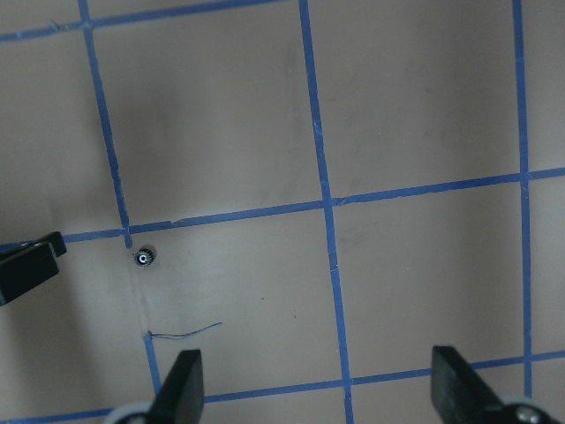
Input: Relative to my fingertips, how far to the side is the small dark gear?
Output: 184 millimeters left
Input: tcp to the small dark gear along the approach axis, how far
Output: 337 millimeters
